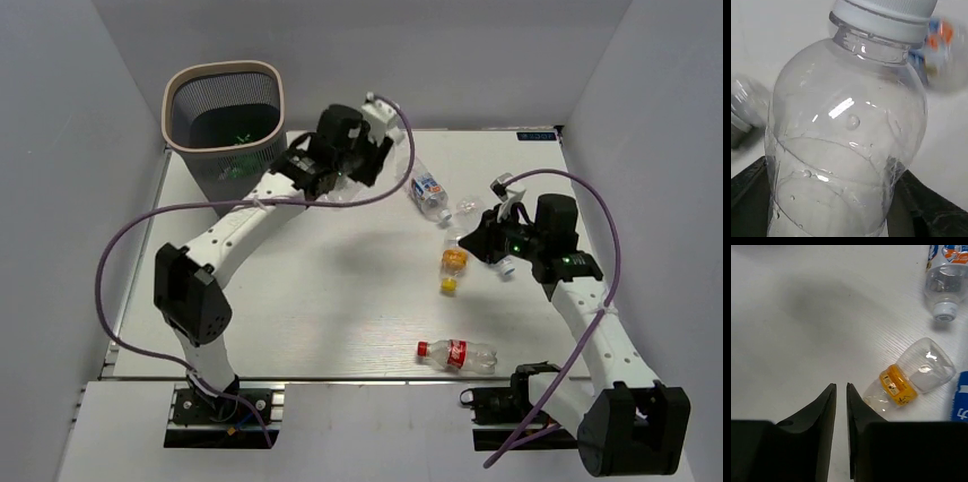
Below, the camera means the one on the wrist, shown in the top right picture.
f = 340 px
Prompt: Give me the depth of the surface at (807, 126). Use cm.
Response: The surface at (807, 126) is at a depth of 12 centimetres.

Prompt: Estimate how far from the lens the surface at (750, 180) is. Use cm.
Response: Seen from the camera, the surface at (750, 180) lies at a depth of 11 centimetres.

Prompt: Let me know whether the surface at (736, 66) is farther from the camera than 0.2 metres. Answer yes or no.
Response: Yes

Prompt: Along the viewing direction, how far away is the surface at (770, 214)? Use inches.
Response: Measured from the camera, the surface at (770, 214) is 5 inches away.

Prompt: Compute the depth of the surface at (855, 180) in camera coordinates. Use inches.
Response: Along the camera's viewing axis, the surface at (855, 180) is 5 inches out.

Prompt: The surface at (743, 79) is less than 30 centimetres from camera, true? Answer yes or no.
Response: No

